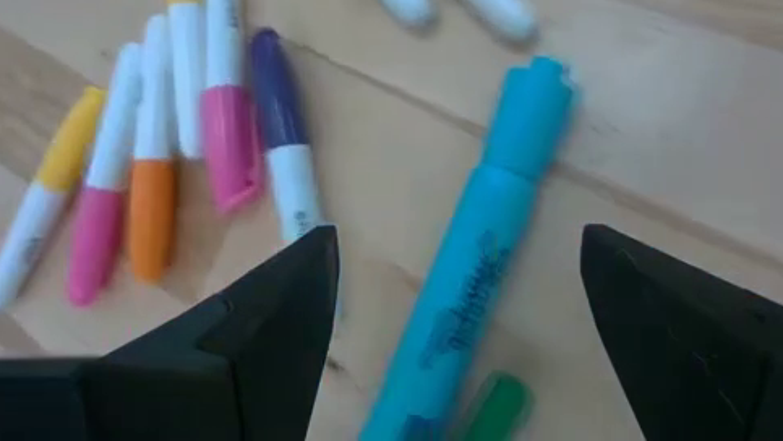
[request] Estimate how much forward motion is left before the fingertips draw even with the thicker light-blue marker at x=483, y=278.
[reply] Roughly 0.8 cm
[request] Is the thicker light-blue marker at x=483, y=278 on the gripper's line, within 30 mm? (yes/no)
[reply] Yes
